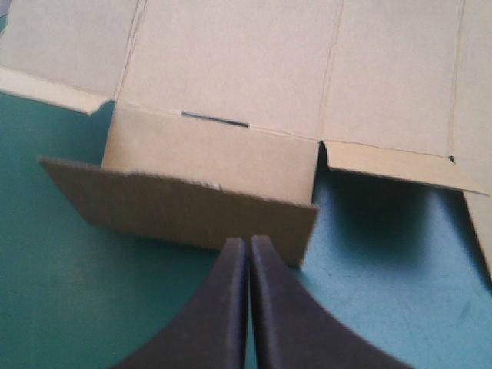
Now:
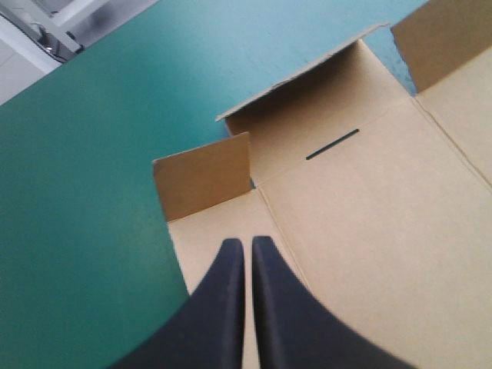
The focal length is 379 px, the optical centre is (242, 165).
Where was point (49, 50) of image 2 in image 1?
out of view
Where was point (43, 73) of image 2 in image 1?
out of view
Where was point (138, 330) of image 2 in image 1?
[39, 251]
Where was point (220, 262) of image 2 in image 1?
on the gripper
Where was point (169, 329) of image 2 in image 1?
on the gripper
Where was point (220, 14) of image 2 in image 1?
out of view
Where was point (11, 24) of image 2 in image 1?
out of view
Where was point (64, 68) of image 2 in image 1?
out of view
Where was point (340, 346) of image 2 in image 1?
on the gripper
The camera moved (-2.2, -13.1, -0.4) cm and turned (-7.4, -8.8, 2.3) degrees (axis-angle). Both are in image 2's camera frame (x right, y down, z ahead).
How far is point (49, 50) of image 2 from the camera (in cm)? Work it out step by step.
In image 1: out of view, so can't triangulate
Depth ≈ 182.1 cm
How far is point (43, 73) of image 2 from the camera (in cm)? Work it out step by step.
In image 1: out of view, so can't triangulate
Depth ≈ 137.8 cm
